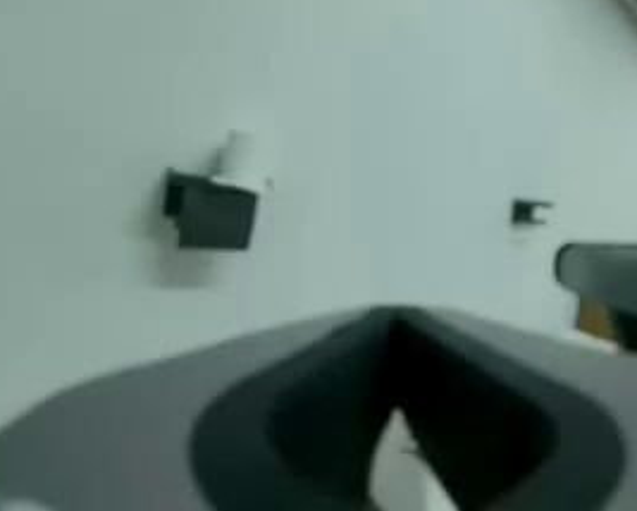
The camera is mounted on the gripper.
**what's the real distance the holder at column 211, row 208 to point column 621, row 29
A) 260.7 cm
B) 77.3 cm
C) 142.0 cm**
A

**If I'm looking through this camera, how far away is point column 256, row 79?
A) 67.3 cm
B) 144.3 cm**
A

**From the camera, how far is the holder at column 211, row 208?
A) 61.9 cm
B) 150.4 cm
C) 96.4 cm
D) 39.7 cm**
A

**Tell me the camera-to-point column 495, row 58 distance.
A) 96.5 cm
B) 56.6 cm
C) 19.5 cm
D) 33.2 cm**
A

